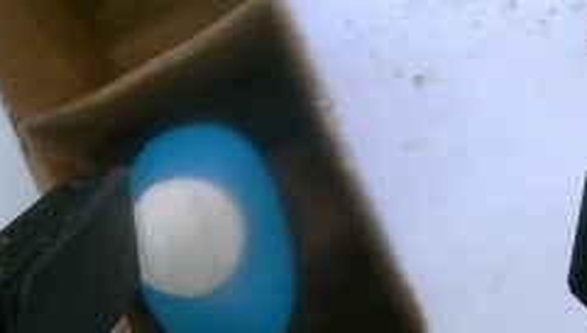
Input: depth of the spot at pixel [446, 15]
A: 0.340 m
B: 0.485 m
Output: A
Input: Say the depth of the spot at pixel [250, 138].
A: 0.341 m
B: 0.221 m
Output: A
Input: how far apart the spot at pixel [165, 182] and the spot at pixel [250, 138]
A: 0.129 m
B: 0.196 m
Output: B
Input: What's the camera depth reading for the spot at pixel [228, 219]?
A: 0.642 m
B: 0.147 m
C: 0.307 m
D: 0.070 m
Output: B
